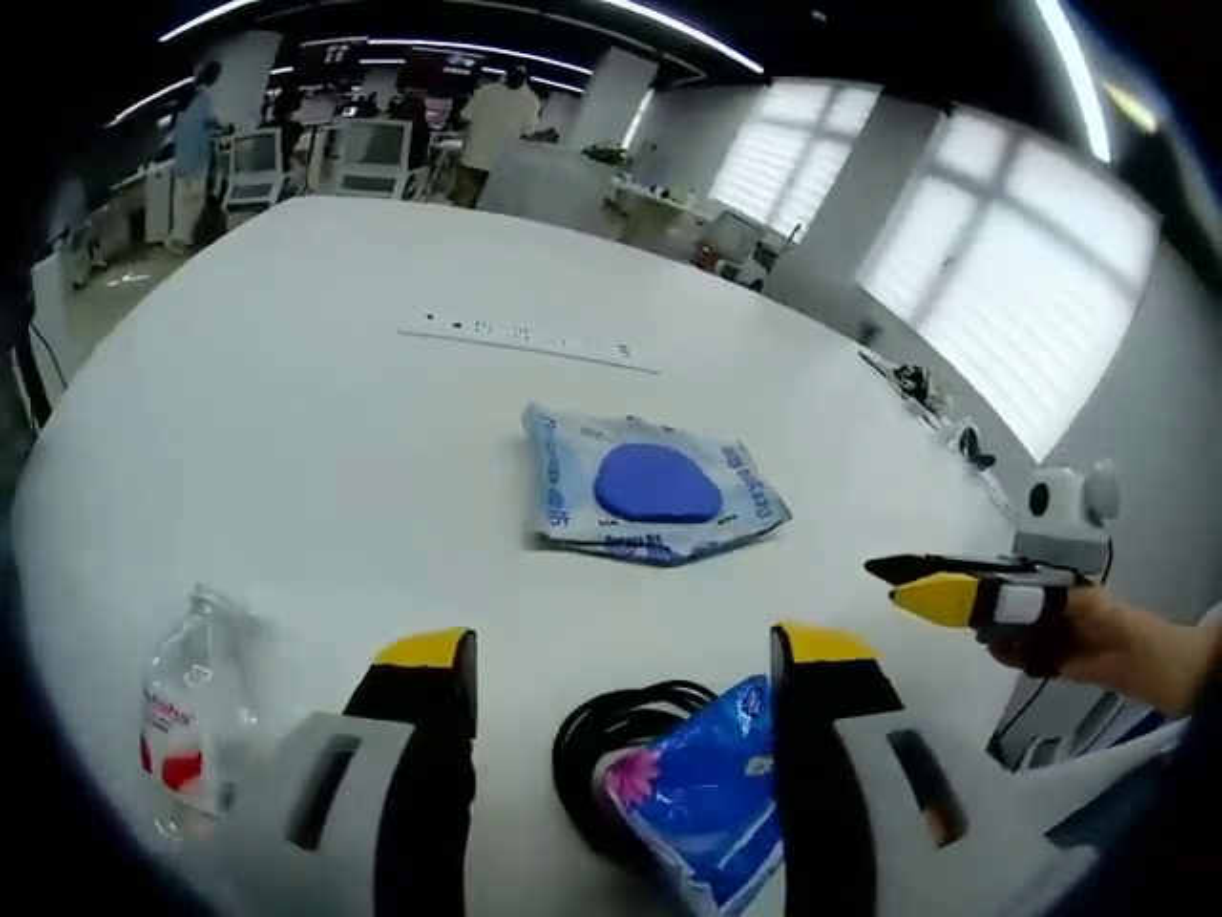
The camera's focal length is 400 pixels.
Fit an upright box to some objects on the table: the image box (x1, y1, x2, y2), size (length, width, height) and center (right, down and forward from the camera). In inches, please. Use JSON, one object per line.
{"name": "wet wipes package", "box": [523, 403, 792, 565], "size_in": [8.3, 4.8, 1.0], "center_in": [1.6, 0.8, 12.0]}

